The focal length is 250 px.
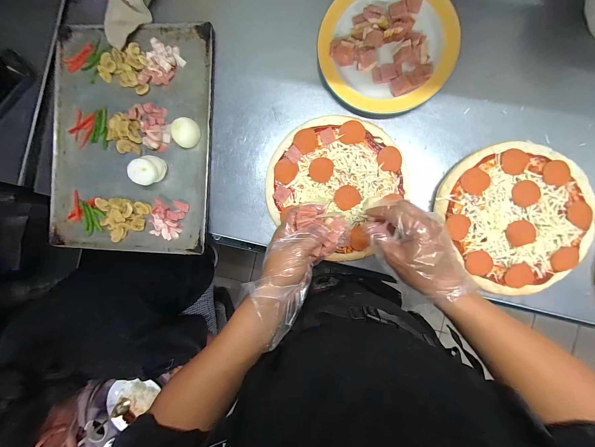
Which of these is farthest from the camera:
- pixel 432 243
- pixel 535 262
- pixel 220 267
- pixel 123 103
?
pixel 220 267

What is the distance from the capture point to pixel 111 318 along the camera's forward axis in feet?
2.269

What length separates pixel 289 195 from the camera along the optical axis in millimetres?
470

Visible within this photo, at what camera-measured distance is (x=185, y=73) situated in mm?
508

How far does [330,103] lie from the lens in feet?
1.594

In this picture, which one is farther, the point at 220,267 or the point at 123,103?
the point at 220,267

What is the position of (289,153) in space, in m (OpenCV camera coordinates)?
(-0.015, -0.130, 0.469)

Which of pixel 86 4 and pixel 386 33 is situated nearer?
pixel 386 33

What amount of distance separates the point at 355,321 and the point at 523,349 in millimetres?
185

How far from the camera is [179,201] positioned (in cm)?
50.3

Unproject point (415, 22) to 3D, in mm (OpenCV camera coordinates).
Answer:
(218, -370, 466)

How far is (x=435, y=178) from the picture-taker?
475mm

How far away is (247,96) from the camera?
501 millimetres

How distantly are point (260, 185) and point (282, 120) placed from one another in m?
0.133

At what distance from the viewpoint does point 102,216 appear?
0.520 metres

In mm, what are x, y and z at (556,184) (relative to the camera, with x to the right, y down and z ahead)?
(447, -67, 436)

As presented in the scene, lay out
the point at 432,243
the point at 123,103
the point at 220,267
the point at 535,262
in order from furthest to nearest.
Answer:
the point at 220,267
the point at 123,103
the point at 535,262
the point at 432,243

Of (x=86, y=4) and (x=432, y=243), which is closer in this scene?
(x=432, y=243)

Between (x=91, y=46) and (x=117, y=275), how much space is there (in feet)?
1.798

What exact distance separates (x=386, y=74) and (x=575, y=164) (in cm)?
36.0

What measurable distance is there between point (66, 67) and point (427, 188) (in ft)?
2.640

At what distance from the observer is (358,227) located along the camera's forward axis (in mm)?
462

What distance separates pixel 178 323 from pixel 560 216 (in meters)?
1.064
